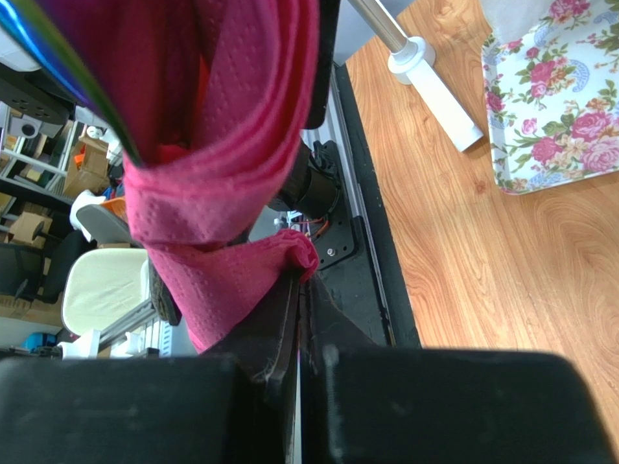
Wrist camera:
For this photo, is point (461, 52) or point (121, 277) closer to the camera?
=> Point (461, 52)
I'm trying to tell which is farther from the camera, point (91, 317) or point (65, 273).
=> Point (65, 273)
Estimate the camera's range to point (602, 133).
=> 0.38 meters
hey which is further back, point (487, 121) or point (108, 277)
=> Point (108, 277)
How far is it from point (487, 121) over to point (108, 277)?
=> 1.39 meters
